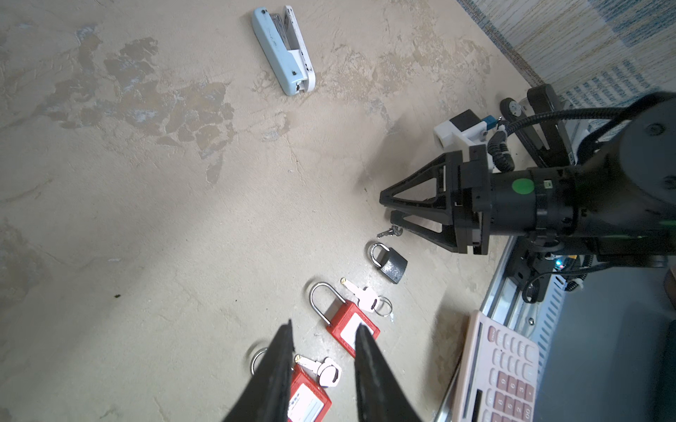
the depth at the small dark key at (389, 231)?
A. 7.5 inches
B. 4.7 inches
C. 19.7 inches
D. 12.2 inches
D
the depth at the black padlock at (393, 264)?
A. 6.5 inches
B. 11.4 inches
B
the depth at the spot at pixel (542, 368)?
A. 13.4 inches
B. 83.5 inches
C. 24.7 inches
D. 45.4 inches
A
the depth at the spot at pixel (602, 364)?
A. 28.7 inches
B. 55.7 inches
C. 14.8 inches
C
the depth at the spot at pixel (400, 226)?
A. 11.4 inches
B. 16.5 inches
A
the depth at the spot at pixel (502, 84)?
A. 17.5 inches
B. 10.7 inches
A
